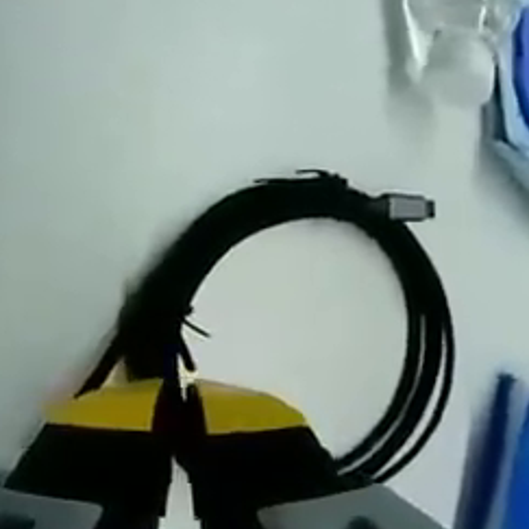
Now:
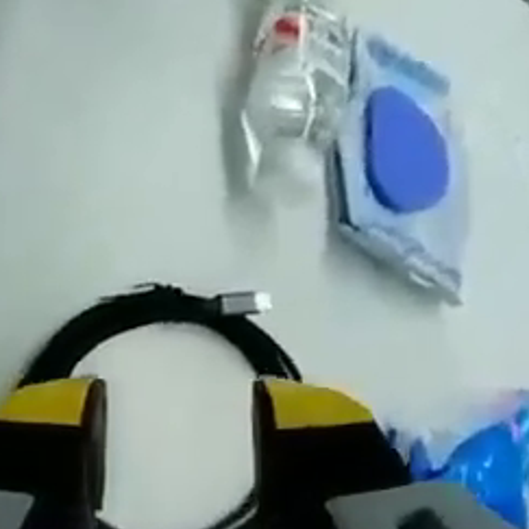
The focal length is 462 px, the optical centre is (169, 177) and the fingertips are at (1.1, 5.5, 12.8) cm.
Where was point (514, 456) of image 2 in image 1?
out of view
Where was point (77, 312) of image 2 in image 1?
[221, 196]
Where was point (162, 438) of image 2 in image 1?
[299, 357]
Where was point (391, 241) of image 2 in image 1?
out of view
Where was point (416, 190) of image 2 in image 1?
out of view
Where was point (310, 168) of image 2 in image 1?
[487, 67]
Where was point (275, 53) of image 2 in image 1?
out of view
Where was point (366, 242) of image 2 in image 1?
[520, 164]
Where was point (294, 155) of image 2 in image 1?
[474, 50]
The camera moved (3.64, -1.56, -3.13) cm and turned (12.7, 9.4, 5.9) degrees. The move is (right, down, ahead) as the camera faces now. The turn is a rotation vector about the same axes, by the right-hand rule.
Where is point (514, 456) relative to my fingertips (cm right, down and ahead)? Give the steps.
In image 1: out of view, so can't triangulate
Depth ≈ 15.6 cm
Right of the camera ≈ 18.0 cm
Down from the camera ≈ 14.6 cm
From the fingertips = (right, down, depth) − fingertips = (18.0, 14.6, 15.6) − (1.1, 5.5, 12.8) = (16.9, 9.1, 2.8) cm
Would the fingertips close on that exact spot? no
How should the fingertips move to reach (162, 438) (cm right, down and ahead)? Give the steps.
In image 1: (299, 357)
Lens distortion: too large to triangulate
Depth ≈ 17.7 cm
Right of the camera ≈ -0.3 cm
Down from the camera ≈ 11.3 cm
From the fingertips = (right, down, depth) − fingertips = (-0.3, 11.3, 17.7) − (1.1, 5.5, 12.8) = (-1.4, 5.8, 4.9) cm
Would the fingertips close on that exact spot? no
